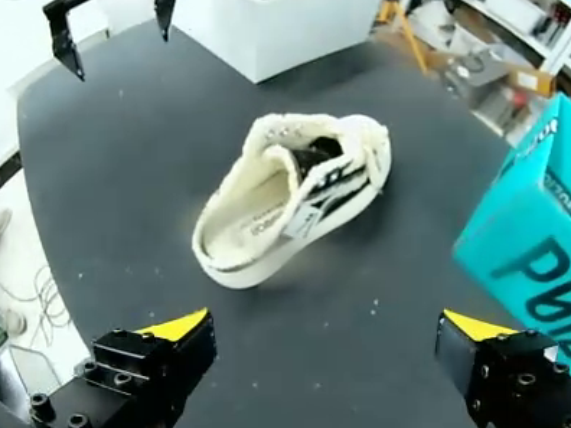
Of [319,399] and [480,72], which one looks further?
[480,72]

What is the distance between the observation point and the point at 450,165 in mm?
393

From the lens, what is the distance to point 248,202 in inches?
11.66

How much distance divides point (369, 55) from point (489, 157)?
0.300 m

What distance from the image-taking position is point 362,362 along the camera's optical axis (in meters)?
0.262

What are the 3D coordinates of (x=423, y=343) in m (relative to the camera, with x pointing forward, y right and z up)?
(0.272, 0.138, -0.136)

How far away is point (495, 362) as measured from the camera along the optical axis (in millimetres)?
65

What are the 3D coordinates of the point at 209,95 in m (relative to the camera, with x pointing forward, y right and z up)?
(0.425, -0.118, 0.175)

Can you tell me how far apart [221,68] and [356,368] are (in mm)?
471

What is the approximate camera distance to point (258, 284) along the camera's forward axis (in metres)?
0.296

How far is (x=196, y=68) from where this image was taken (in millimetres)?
459

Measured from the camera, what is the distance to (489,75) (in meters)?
1.320

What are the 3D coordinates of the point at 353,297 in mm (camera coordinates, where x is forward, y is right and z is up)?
(294, 68, -85)

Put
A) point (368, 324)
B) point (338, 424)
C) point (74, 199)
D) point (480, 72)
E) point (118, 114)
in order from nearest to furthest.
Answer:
1. point (338, 424)
2. point (368, 324)
3. point (74, 199)
4. point (118, 114)
5. point (480, 72)

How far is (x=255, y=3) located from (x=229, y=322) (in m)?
0.377

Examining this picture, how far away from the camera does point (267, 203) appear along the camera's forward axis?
30.6 centimetres

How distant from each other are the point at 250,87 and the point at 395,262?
0.330 meters

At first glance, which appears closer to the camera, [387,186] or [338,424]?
[338,424]

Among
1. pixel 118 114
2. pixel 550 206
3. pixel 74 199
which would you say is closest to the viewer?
pixel 550 206

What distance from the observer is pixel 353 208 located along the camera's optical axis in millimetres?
322

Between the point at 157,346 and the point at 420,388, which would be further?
the point at 420,388

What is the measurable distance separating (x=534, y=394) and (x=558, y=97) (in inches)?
18.48

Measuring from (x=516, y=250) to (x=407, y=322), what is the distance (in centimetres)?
13.7
